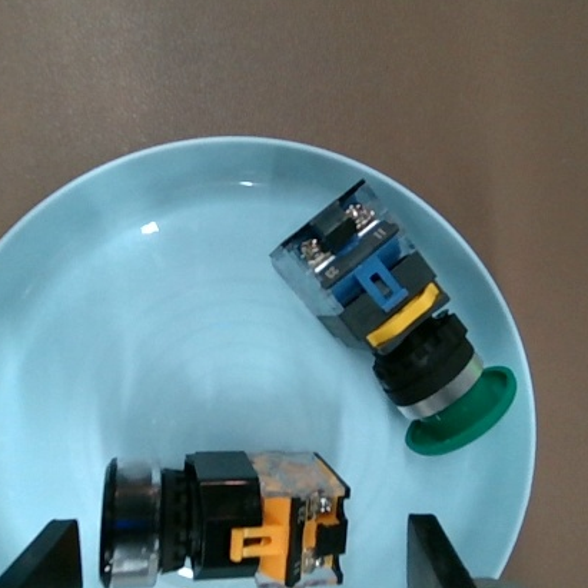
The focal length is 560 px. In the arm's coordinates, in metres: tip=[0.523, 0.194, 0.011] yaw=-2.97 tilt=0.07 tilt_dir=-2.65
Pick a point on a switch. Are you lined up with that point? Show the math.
Switch: pixel (226, 521)
Going straight down, the gripper lands at: (247, 529)
Error right in the picture ≈ -0.006 m
Error up in the picture ≈ 0.008 m
Picture right, in the arm's axes = (cos(yaw), sin(yaw)) = (cos(-2.97), sin(-2.97)) = (-0.985, -0.171)
Picture up, in the arm's axes = (-sin(yaw), cos(yaw)) = (0.171, -0.985)
Move = error right · picture right + error up · picture up = -0.006 · (-0.985, -0.171) + 0.008 · (0.171, -0.985) = (0.007, -0.007) m
Goal = tip + move = (0.523, 0.194) + (0.007, -0.007) = (0.530, 0.187) m
Distance to move = √(0.007² + (-0.007)²) = 0.010 m
Lined up (within 0.02 m)? 0.010 < 0.02, so yes
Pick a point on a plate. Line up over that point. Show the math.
Plate: pixel (62, 344)
Going straight down, the gripper lands at: (247, 529)
Error right in the picture ≈ -0.058 m
Error up in the picture ≈ 0.055 m
Picture right, in the arm's axes = (cos(yaw), sin(yaw)) = (cos(-2.97), sin(-2.97)) = (-0.985, -0.171)
Picture up, in the arm's axes = (-sin(yaw), cos(yaw)) = (0.171, -0.985)
Move = error right · picture right + error up · picture up = -0.058 · (-0.985, -0.171) + 0.055 · (0.171, -0.985) = (0.067, -0.044) m
Goal = tip + move = (0.523, 0.194) + (0.067, -0.044) = (0.590, 0.150) m
Distance to move = √(0.067² + (-0.044)²) = 0.080 m
Lined up to begin with (within 0.02 m)? 0.080 ≥ 0.02, so no
